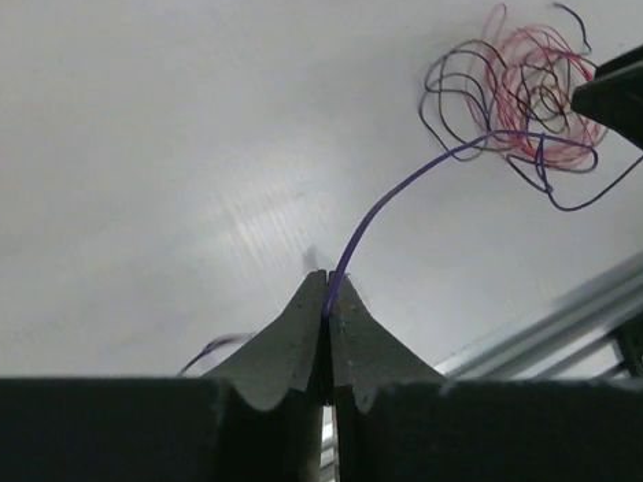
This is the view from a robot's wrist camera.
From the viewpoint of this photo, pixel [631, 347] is 47 centimetres away.
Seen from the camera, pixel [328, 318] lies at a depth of 11 centimetres.
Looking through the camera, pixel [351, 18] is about 41 centimetres away.
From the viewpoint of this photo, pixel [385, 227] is 42 centimetres away.
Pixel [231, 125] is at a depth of 39 centimetres.
